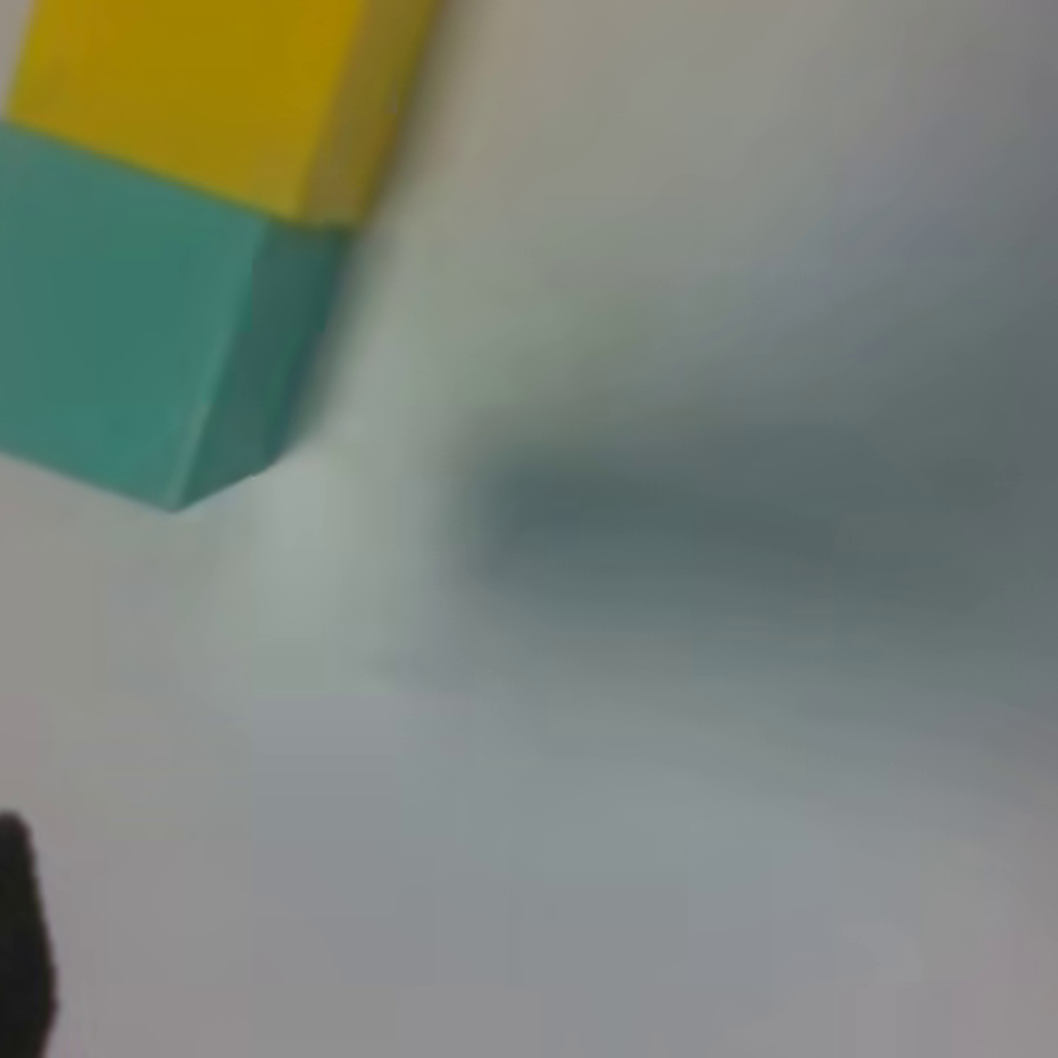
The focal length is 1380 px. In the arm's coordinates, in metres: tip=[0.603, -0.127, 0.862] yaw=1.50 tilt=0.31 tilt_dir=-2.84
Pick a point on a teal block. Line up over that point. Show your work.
Teal block: pixel (126, 321)
Where the gripper would land: (611, 651)
Error right in the image ≈ -0.063 m
Error up in the image ≈ 0.048 m
Image right, in the arm's axes = (cos(yaw), sin(yaw)) = (cos(1.50), sin(1.50)) = (0.071, 0.997)
Image up, in the arm's axes = (-sin(yaw), cos(yaw)) = (-0.997, 0.071)
Move = error right × image right + error up × image up = -0.063 × (0.071, 0.997) + 0.048 × (-0.997, 0.071) = (-0.052, -0.059) m
Target = tip + move = (0.603, -0.127) + (-0.052, -0.059) = (0.551, -0.186) m
Length of the move = √((-0.052)² + (-0.059)²) = 0.079 m
Already lined up (within 0.02 m)? 0.079 ≥ 0.02, so no
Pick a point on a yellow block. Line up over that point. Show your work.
Yellow block: pixel (248, 82)
Where the gripper would land: (611, 651)
Error right in the image ≈ -0.046 m
Error up in the image ≈ 0.078 m
Image right, in the arm's axes = (cos(yaw), sin(yaw)) = (cos(1.50), sin(1.50)) = (0.071, 0.997)
Image up, in the arm's axes = (-sin(yaw), cos(yaw)) = (-0.997, 0.071)
Move = error right × image right + error up × image up = -0.046 × (0.071, 0.997) + 0.078 × (-0.997, 0.071) = (-0.081, -0.040) m
Target = tip + move = (0.603, -0.127) + (-0.081, -0.040) = (0.522, -0.167) m
Length of the move = √((-0.081)² + (-0.040)²) = 0.090 m
Already lined up (within 0.02 m)? 0.090 ≥ 0.02, so no
